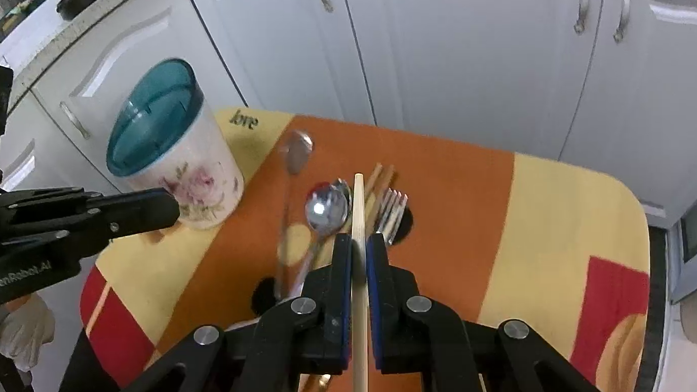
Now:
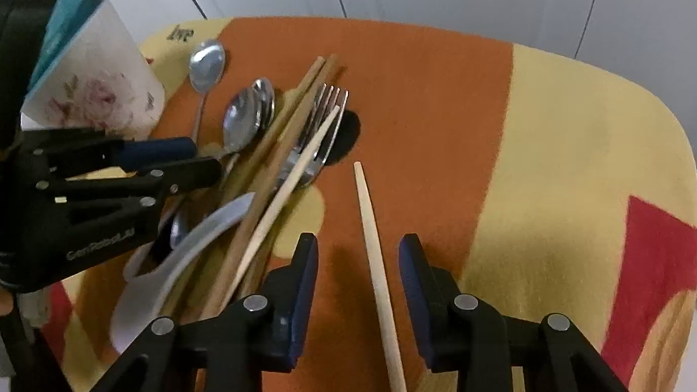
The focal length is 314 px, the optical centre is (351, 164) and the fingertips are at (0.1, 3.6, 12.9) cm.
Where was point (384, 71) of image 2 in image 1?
[427, 178]
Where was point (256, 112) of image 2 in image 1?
[342, 207]
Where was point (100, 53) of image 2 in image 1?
[205, 144]
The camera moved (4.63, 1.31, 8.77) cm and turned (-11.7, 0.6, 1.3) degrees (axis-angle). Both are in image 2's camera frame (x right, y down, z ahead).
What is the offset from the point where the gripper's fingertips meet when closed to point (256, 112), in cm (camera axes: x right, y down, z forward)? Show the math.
In image 1: (342, 207)
Lens distortion: small
Corrected for the turn = (342, 207) rotated by (11.7, -0.6, -1.3) degrees = (339, 143)
Parallax in x = 339 - 256 = 83 px
Pixels from centre = 339 - 351 = -12 px
Depth = (focal length * move right - pixels from centre * move ahead) / parallax = (314 * 4.63 - (-12) * 8.77) / 83 = (1453.82 - (-105.24)) / 83 = 1559.06 / 83 = 18.8 cm
Right of the camera: about -6.0 cm
Down from the camera: about -3.3 cm
Offset = (right, down, depth) - fingertips = (-6.0, -3.3, 18.8) - (0.1, 3.6, 12.9) = (-6.1, -6.9, 5.9) cm
Between the fingers? no
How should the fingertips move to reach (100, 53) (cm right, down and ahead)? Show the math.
In image 1: (205, 144)
Lens distortion: too large to triangulate
Depth by eye: about 15.9 cm
Right of the camera: about -18.0 cm
Down from the camera: about -8.0 cm
Offset = (right, down, depth) - fingertips = (-18.0, -8.0, 15.9) - (0.1, 3.6, 12.9) = (-18.1, -11.6, 3.0) cm
Between the fingers? no
